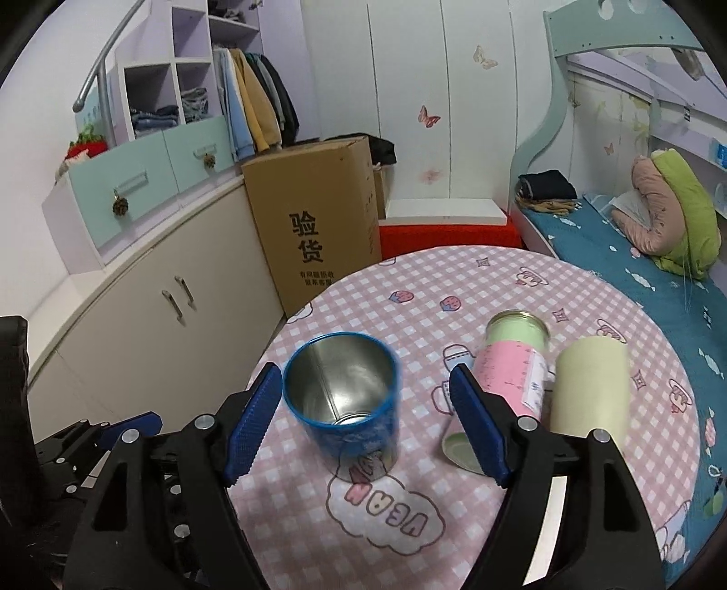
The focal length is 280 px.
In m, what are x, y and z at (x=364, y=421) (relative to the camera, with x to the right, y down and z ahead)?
(0.001, 0.060, 0.125)

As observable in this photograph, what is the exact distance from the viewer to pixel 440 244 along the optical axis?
4.430 ft

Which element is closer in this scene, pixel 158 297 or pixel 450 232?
pixel 158 297

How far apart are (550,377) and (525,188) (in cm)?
134.2

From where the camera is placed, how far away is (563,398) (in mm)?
168

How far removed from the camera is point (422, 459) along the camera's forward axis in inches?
7.84

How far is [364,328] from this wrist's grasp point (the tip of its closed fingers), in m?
0.207

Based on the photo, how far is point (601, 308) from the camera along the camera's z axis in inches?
11.56

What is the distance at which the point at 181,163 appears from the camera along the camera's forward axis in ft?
2.418

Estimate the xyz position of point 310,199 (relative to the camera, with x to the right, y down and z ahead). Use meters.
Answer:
(-0.190, -0.345, 0.956)

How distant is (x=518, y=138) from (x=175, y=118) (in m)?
1.689

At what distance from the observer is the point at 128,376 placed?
1.603ft

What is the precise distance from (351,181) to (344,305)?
0.666 meters

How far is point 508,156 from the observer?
1336 millimetres

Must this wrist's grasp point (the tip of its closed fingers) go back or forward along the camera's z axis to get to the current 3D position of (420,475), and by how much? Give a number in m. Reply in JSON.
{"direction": "forward", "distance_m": 0.059}

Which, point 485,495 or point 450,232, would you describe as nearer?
point 485,495

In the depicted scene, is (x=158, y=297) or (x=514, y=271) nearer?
(x=514, y=271)

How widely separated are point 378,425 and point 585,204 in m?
1.900

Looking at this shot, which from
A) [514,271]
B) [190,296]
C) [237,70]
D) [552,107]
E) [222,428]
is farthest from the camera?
[552,107]

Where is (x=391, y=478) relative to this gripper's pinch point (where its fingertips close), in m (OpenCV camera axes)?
(0.022, 0.111, 0.060)

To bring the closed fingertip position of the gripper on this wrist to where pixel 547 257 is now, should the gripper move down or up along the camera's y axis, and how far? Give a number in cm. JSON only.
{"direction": "up", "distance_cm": 10.2}

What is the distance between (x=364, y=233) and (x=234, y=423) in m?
1.010

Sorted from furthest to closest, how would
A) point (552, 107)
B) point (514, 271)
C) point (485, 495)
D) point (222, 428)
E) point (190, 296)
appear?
point (552, 107) > point (190, 296) > point (514, 271) > point (485, 495) > point (222, 428)

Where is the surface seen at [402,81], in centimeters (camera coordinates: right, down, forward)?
(21.3, -115.7, 118.5)

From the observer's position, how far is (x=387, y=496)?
0.177m

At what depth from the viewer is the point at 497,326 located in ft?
0.777

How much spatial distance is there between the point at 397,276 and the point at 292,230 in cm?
74.9
